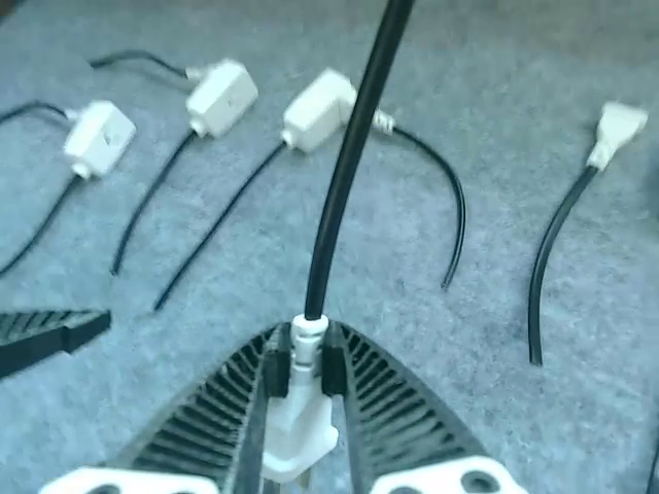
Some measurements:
Of the white two-prong plug at x=297, y=424 and point x=410, y=364, the one farther from the camera is point x=410, y=364.
The distance of the white two-prong plug at x=297, y=424 from point x=362, y=110 is about 8.3 cm.
From the look of it, point x=130, y=316 is 27.5 cm from the camera.
Looking at point x=293, y=93 and point x=302, y=138, the camera sits closer to point x=302, y=138.
